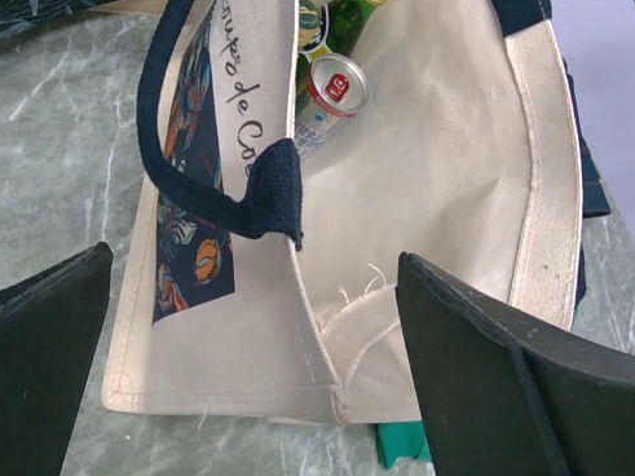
(1) if the hand moves 6 inches straight ahead, does it still fall short of the bottle located at (344, 17)
Solution: Yes.
(2) Is the red-marked can at a distance of less than 7 inches from the tips of the gripper fingers?
Solution: No.
(3) Is the bottle located at (344, 17) sitting left or right of the fingertips?
Solution: right
